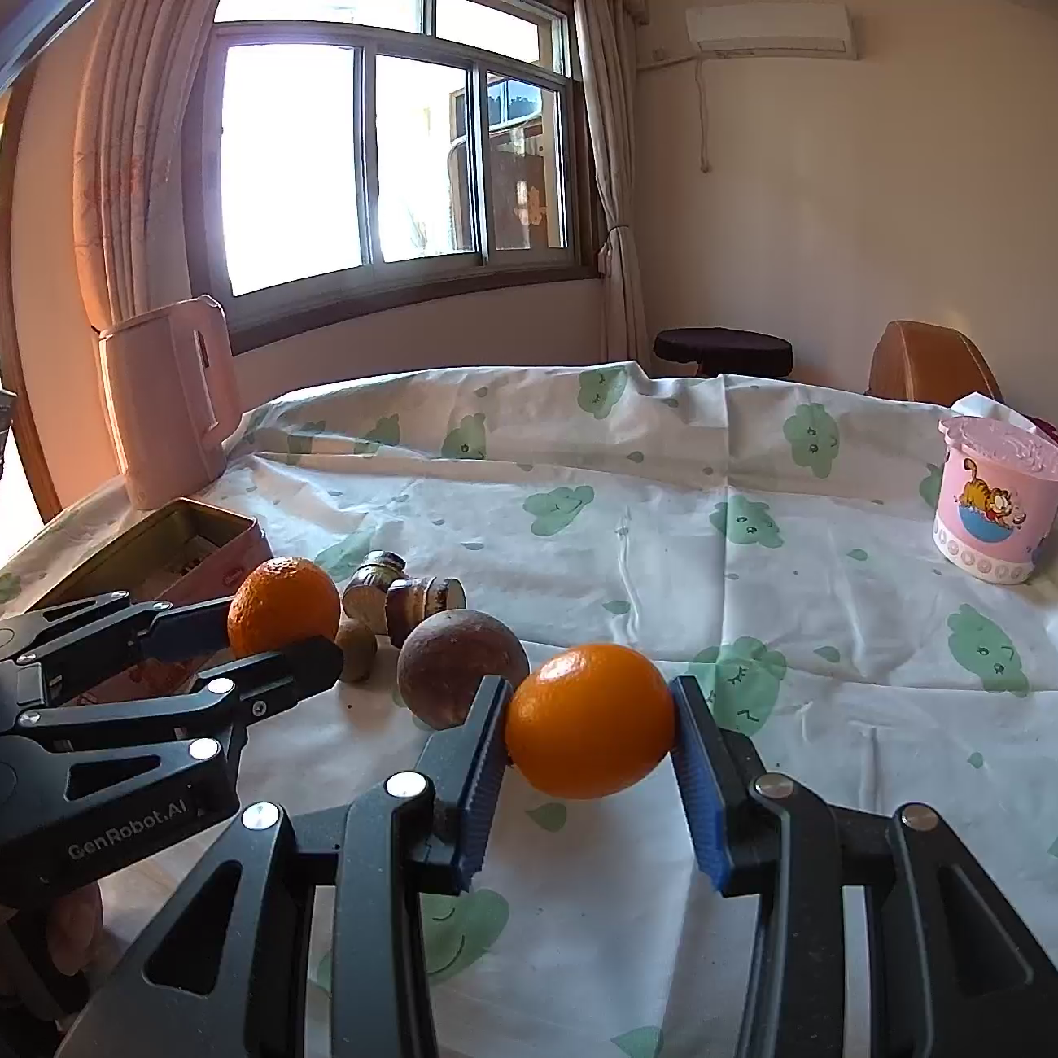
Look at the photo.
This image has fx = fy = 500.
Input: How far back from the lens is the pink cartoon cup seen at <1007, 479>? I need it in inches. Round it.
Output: 8 inches.
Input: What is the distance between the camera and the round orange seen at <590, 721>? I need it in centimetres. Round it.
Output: 10 centimetres.
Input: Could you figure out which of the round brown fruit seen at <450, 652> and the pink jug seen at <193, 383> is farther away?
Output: The pink jug.
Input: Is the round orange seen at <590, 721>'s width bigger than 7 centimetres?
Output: No.
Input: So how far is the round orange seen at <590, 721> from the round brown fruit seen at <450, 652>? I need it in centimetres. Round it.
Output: 8 centimetres.
